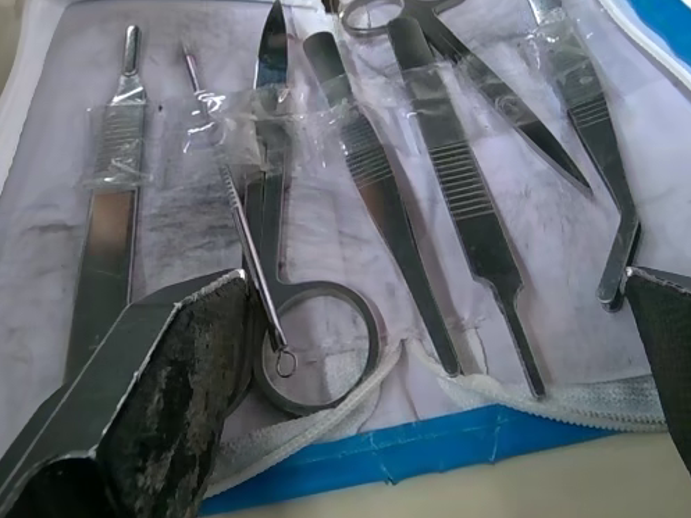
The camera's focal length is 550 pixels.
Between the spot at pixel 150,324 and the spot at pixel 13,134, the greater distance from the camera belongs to the spot at pixel 13,134.
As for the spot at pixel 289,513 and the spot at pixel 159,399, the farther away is the spot at pixel 289,513.
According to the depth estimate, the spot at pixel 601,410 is 8.9 cm from the camera.
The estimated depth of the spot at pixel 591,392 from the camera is 9.0 cm.
